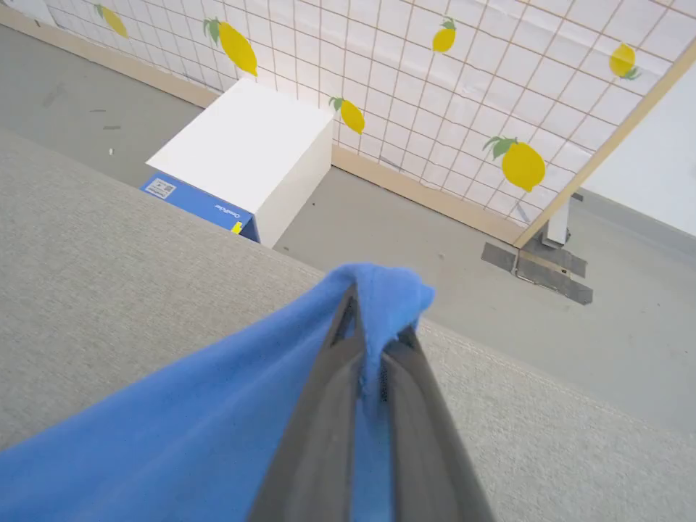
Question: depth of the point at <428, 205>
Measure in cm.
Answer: 79.2

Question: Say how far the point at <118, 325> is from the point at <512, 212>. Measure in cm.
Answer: 68.1

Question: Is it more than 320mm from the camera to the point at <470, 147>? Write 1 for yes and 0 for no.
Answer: 1

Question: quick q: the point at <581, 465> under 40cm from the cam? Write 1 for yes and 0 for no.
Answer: 1

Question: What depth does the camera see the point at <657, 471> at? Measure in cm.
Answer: 25.9

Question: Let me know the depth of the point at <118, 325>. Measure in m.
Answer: 0.260

